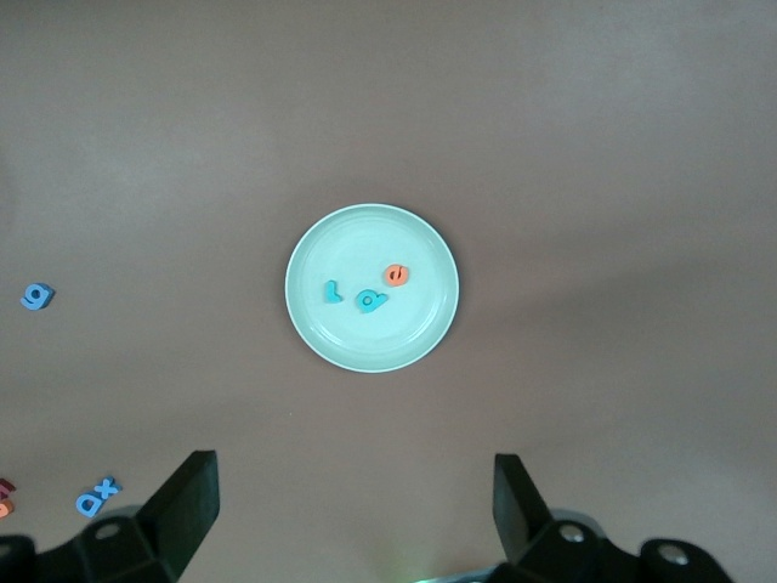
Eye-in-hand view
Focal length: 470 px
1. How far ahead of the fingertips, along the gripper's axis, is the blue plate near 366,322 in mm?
407 millimeters.
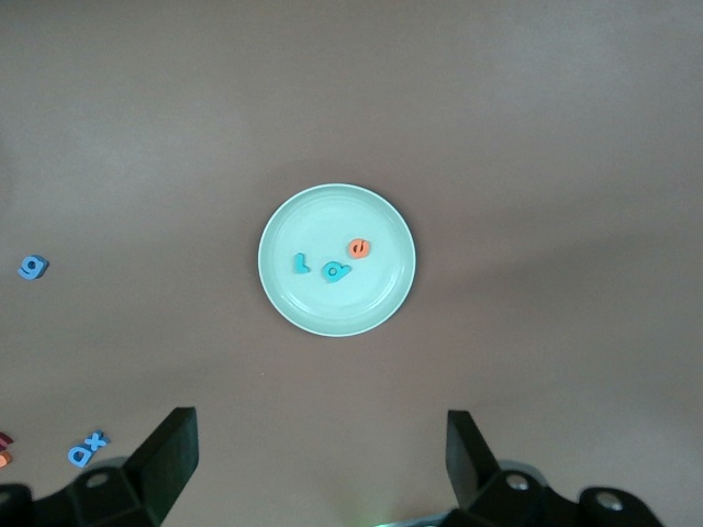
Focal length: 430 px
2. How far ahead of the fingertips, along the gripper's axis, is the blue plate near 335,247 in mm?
399 millimeters.
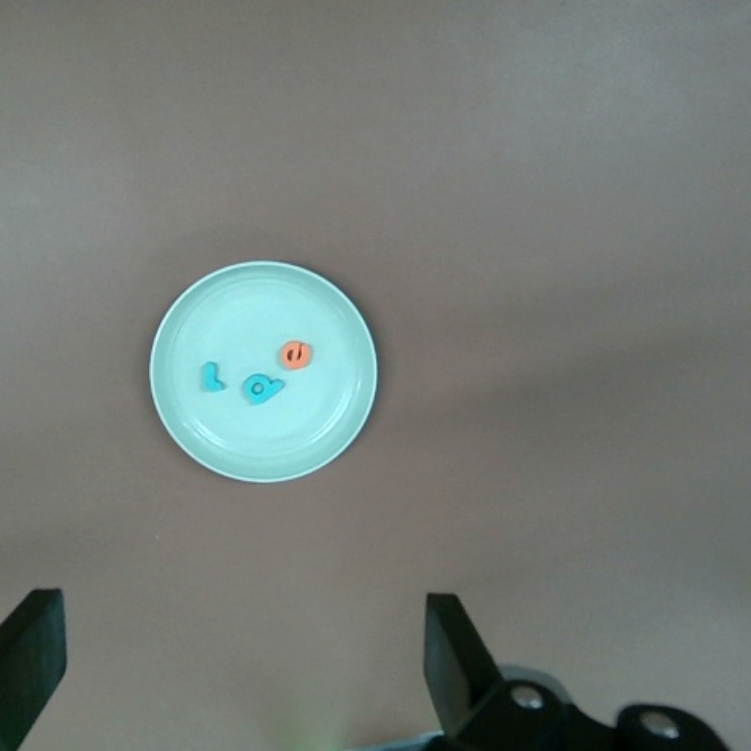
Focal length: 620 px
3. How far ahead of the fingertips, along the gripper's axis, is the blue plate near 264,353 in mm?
401 millimeters.
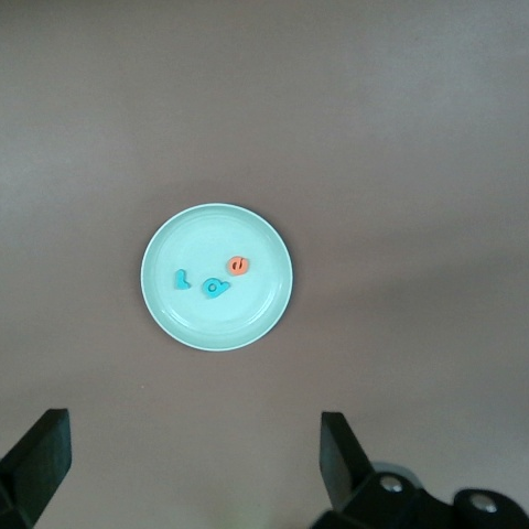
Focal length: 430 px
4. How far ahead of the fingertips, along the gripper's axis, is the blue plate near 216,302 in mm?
424 millimeters.
